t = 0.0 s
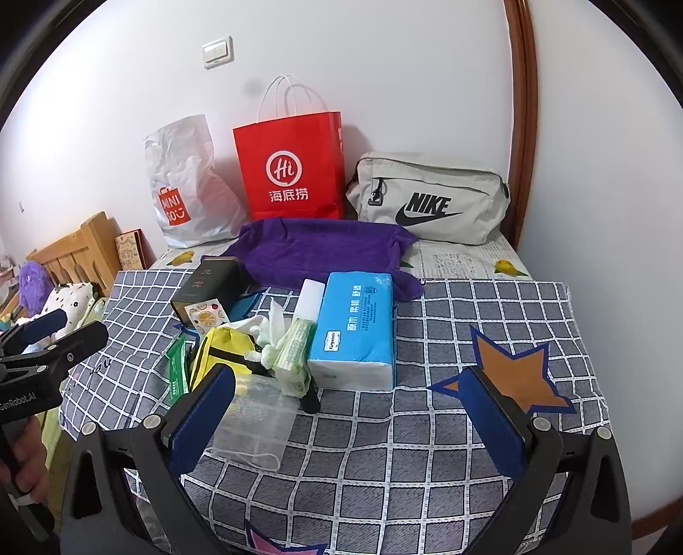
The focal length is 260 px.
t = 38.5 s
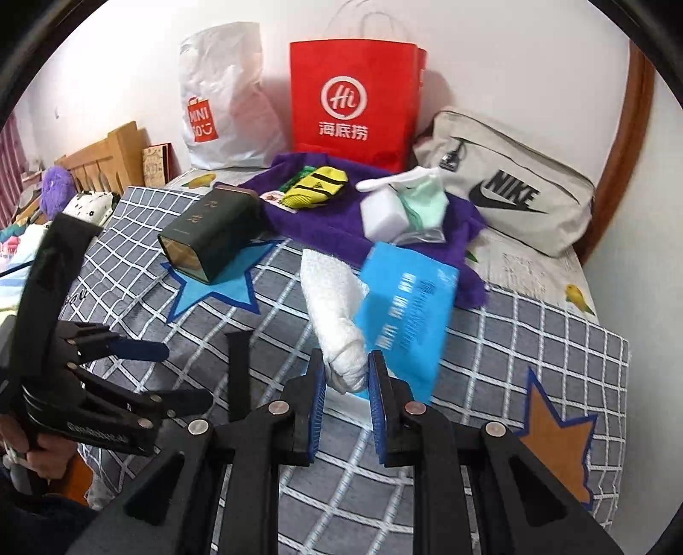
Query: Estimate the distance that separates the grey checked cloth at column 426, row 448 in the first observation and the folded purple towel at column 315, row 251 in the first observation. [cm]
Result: 41.6
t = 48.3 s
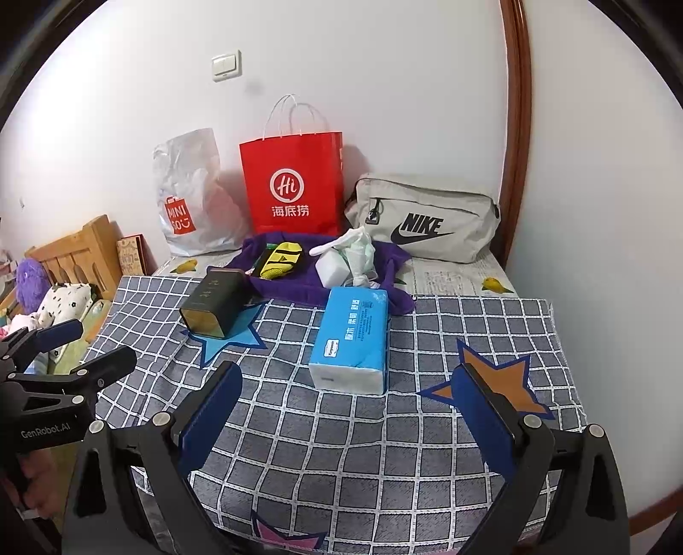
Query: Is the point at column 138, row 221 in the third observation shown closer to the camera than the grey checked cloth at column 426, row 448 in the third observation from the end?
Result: no
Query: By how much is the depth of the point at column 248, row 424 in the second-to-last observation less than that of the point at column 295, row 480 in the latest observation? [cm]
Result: 15.4
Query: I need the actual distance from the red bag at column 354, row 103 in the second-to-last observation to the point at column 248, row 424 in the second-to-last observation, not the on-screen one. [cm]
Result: 47.7
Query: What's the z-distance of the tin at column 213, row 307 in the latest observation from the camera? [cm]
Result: 37.2
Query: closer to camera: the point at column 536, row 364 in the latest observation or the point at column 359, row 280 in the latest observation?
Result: point at column 536, row 364 in the latest observation
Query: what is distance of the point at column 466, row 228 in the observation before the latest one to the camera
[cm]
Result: 32.8
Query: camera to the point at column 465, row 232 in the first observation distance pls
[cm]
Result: 52.0
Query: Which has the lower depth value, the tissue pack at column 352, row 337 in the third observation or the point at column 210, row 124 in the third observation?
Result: tissue pack at column 352, row 337 in the third observation
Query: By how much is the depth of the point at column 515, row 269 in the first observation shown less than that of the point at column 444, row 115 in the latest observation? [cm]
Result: 9.6
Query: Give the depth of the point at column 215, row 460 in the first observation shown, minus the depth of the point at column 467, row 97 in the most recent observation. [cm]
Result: -29.9
